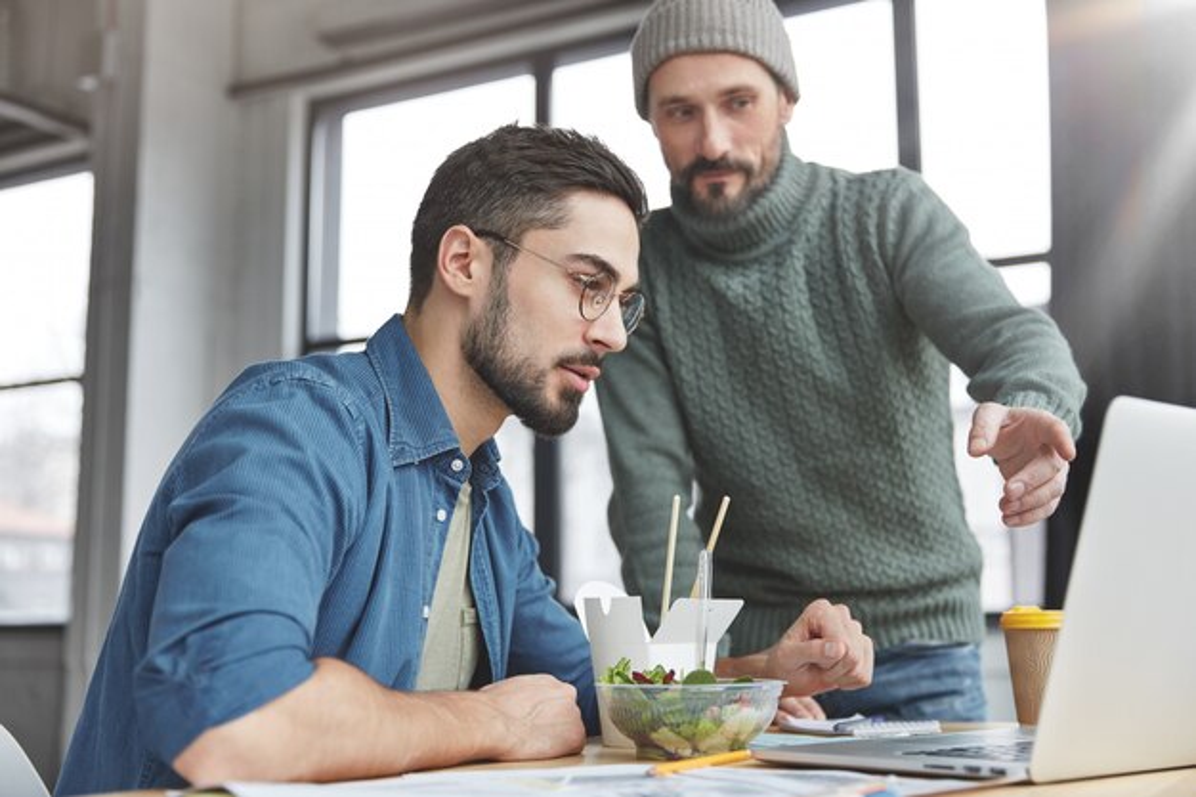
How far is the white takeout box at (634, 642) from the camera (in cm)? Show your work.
Endpoints: (608, 581), (608, 747)
Actual span ≈ 15.3 cm
Span in the image = 747 - 581 = 166 px
Focal length ≈ 1290 px
Distance from the camera = focal length × actual span / span in the image = 1290 × 15.3 / 166 = 118.9 cm
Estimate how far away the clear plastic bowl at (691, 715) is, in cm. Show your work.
Endpoints: (599, 699), (780, 696)
Actual span ≈ 14.3 cm
Span in the image = √((780 - 599)² + (699 - 696)²) = 181 px
Distance from the camera = focal length × actual span / span in the image = 1290 × 14.3 / 181 = 101.9 cm
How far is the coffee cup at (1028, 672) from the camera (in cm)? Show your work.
Endpoints: (1043, 608), (1020, 724)
Actual span ≈ 12.0 cm
Span in the image = √((1043 - 1020)² + (724 - 608)²) = 118 px
Distance from the camera = focal length × actual span / span in the image = 1290 × 12.0 / 118 = 131.2 cm
